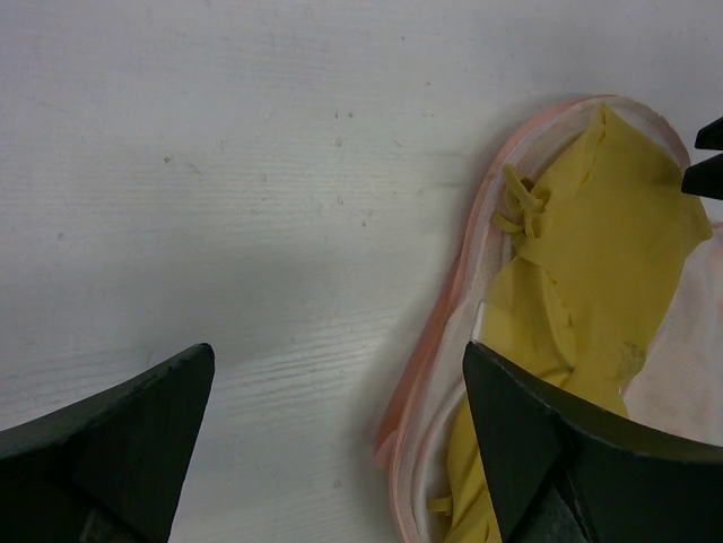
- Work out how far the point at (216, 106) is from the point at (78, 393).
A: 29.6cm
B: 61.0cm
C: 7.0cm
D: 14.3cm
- D
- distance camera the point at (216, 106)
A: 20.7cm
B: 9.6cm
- A
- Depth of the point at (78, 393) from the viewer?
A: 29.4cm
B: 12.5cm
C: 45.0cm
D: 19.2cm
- D
